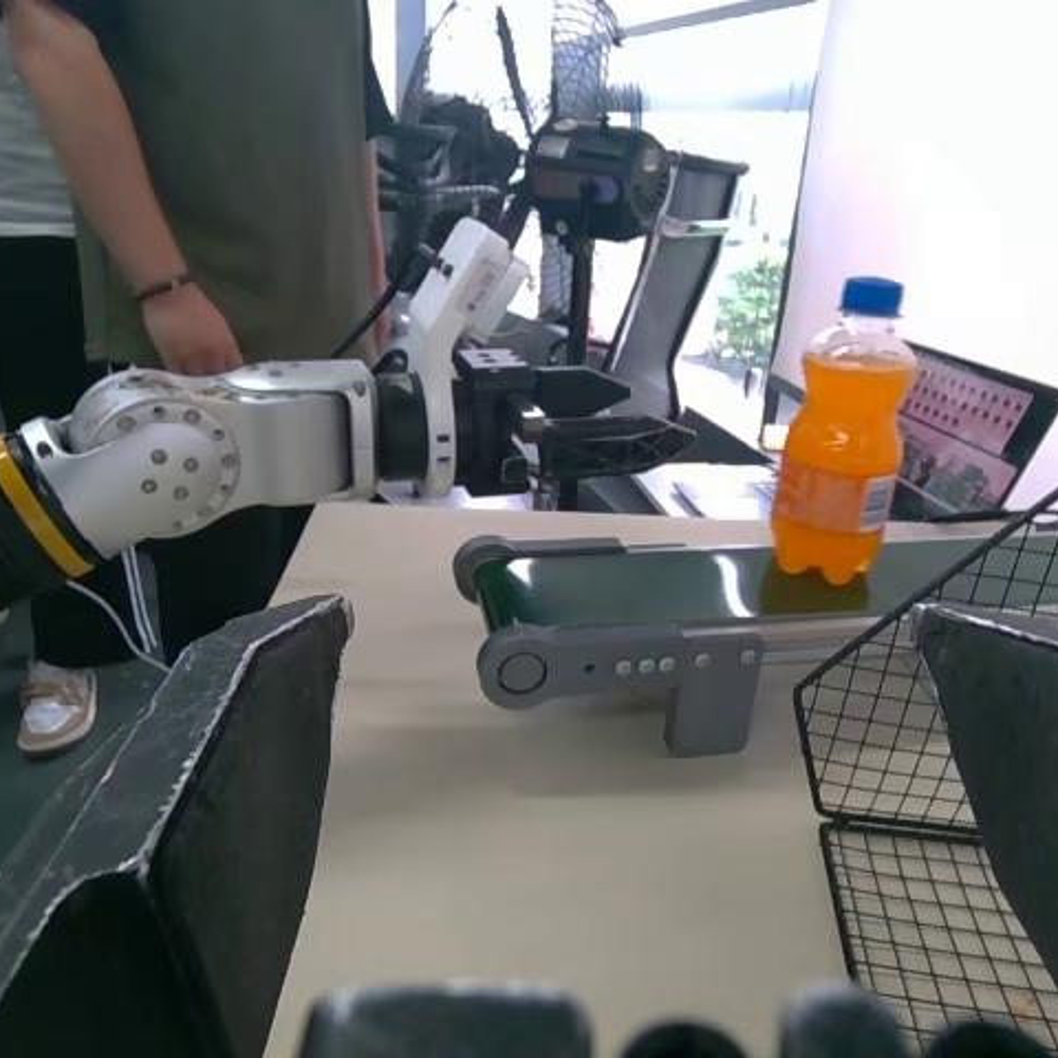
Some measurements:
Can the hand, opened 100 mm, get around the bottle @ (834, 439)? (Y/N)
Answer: Y
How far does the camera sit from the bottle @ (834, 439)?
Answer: It's 44.3 cm away.
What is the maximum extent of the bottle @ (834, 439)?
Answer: It's about 15.6 cm long.
